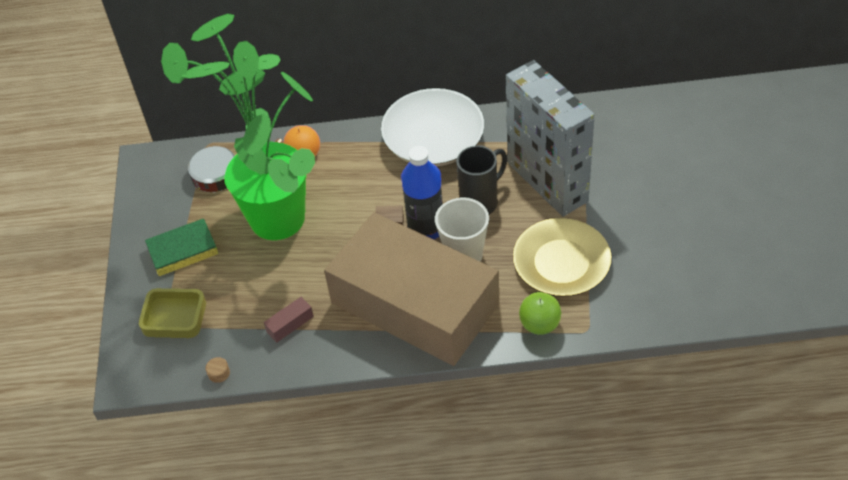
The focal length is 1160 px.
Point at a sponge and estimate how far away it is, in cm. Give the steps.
Pixel: (181, 247)
Edges: (152, 257), (211, 235)
Span in the image = √((211 - 152)² + (257 - 235)²) = 63 px
Real span ≈ 10.3 cm
Depth = focal length · real span / span in the image = 1160 · 10.3 / 63 = 189.7 cm
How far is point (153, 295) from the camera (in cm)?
188.4
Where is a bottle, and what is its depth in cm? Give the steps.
Pixel: (421, 193)
Edges: (403, 194), (441, 191)
Span in the image = √((441 - 403)² + (194 - 191)²) = 38 px
Real span ≈ 6.1 cm
Depth = focal length · real span / span in the image = 1160 · 6.1 / 38 = 186.2 cm
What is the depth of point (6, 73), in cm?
333.1
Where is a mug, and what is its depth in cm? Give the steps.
Pixel: (480, 175)
Edges: (473, 199), (485, 147)
Span in the image = √((485 - 473)² + (199 - 147)²) = 53 px
Real span ≈ 9.0 cm
Depth = focal length · real span / span in the image = 1160 · 9.0 / 53 = 197.0 cm
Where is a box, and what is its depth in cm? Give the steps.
Pixel: (413, 287)
Edges: (342, 249), (484, 322)
Span in the image = √((484 - 342)² + (322 - 249)²) = 160 px
Real span ≈ 25.0 cm
Depth = focal length · real span / span in the image = 1160 · 25.0 / 160 = 181.2 cm
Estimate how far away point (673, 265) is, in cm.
187.0
